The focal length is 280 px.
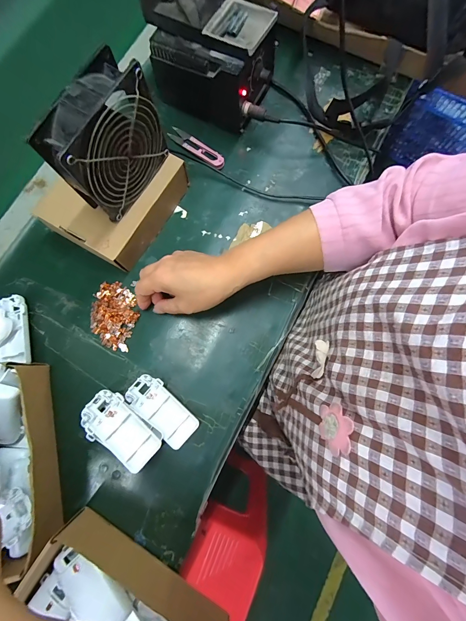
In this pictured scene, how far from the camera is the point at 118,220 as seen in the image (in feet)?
1.15

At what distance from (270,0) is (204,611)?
80.9 cm

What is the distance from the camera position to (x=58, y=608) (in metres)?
0.29

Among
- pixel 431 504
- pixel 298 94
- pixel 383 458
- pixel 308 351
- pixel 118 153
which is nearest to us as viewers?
pixel 431 504

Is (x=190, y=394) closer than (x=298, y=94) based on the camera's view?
Yes

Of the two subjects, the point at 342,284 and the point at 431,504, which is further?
the point at 342,284

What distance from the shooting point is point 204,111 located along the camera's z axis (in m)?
0.43

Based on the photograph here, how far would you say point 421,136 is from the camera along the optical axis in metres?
1.10

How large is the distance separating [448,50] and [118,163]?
1.672 feet

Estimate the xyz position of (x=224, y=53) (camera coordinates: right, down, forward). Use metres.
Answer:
(-0.011, -0.321, 0.347)

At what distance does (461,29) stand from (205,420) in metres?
0.66

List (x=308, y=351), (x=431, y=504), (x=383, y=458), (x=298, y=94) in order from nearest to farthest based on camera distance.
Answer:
(x=431, y=504)
(x=383, y=458)
(x=308, y=351)
(x=298, y=94)

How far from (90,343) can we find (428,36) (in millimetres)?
654

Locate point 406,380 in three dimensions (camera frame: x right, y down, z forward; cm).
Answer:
(12.6, 5.1, 20.4)

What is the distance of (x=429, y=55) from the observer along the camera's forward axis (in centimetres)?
41.3

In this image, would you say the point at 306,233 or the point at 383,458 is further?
the point at 306,233

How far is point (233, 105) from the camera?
39.9cm

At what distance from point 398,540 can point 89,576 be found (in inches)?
12.30

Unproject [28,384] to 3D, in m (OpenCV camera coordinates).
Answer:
(-0.227, 0.082, 0.312)

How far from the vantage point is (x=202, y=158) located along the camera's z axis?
1.382 feet

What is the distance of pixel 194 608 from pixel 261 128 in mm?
617

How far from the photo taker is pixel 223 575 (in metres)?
0.57

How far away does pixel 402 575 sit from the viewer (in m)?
0.17
